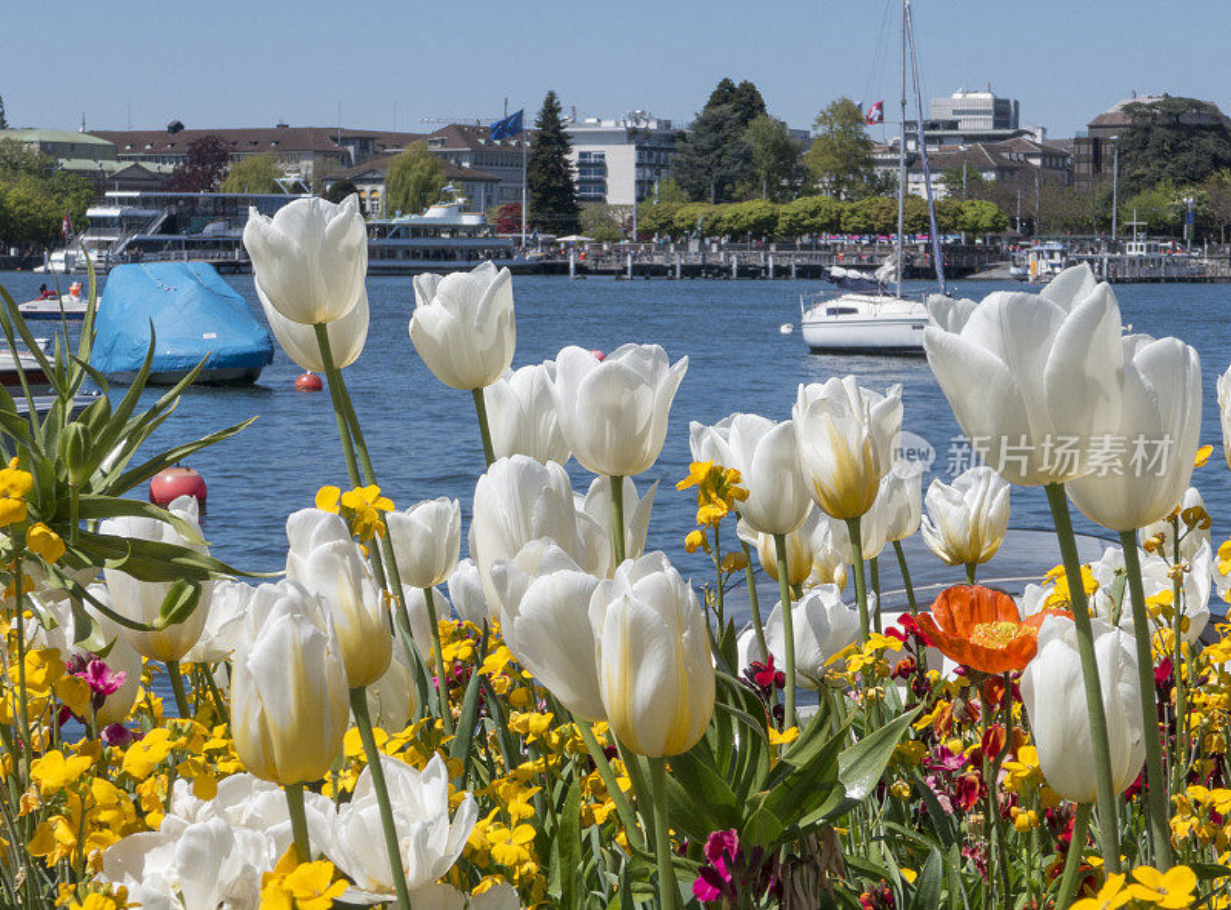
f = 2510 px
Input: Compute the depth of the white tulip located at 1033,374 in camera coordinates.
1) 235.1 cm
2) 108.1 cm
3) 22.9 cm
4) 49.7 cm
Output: 2
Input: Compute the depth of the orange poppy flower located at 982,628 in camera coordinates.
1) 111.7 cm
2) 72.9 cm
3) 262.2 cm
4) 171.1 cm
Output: 1
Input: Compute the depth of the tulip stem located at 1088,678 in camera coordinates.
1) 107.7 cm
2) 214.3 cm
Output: 1
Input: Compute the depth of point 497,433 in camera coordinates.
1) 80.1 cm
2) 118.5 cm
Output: 2
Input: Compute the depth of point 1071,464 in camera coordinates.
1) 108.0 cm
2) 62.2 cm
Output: 1
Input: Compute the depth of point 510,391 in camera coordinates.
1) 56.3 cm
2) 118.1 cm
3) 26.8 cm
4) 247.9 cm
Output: 2
